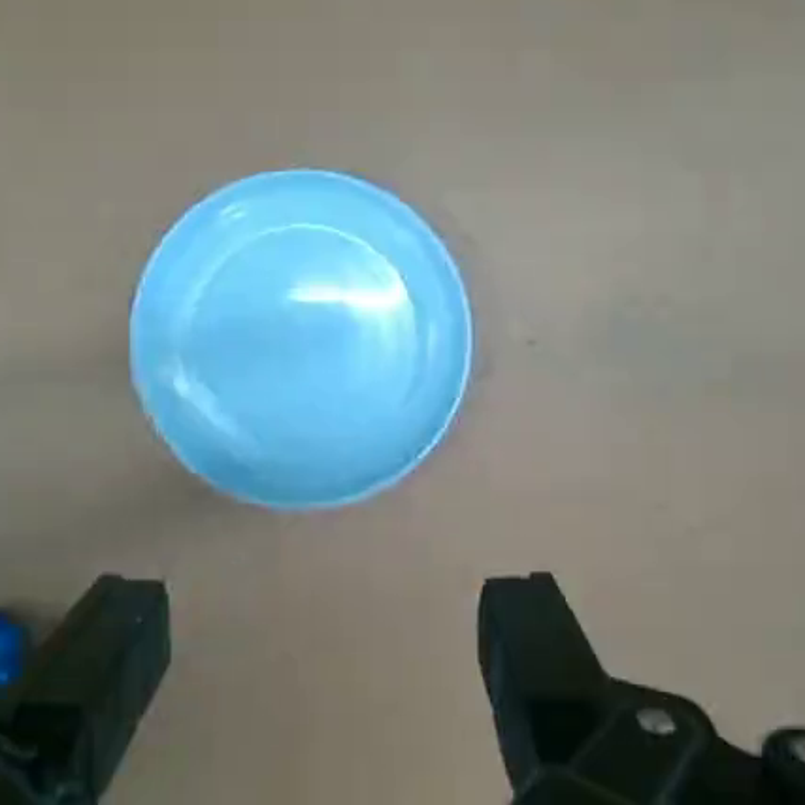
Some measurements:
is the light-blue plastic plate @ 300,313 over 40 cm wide No.
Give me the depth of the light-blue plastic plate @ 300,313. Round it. The distance between the lens and the light-blue plastic plate @ 300,313 is 43 cm.
